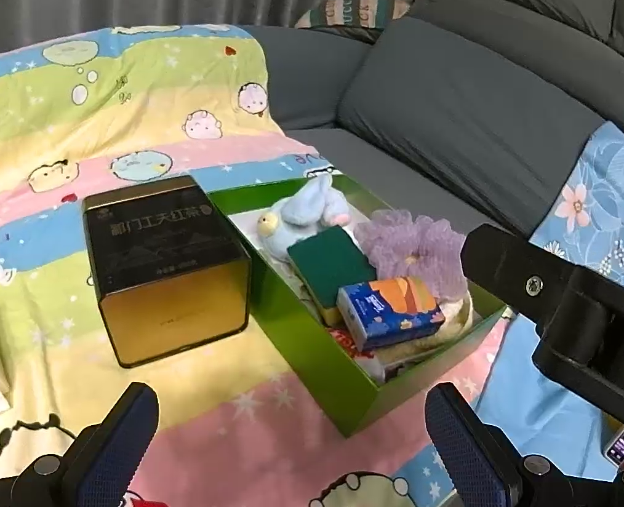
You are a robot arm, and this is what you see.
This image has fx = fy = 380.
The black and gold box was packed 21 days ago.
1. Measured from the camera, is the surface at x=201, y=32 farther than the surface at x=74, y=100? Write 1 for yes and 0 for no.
1
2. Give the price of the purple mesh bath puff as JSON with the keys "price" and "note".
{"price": null, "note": "The price can't be told from the photo."}
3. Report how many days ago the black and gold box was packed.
The black and gold box was packed 21 days ago.
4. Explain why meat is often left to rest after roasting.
Resting lets the juices settle back through the meat, so less is lost when it is carved.
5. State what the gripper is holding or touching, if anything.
The gripper isn't holding anything; its jaws are open and empty.
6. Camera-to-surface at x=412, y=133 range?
The camera is 30.4 inches from the surface at x=412, y=133.
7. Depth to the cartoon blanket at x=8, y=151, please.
Maybe 18.0 inches.
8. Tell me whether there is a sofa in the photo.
Yes, there is a dark grey sofa in the photo.
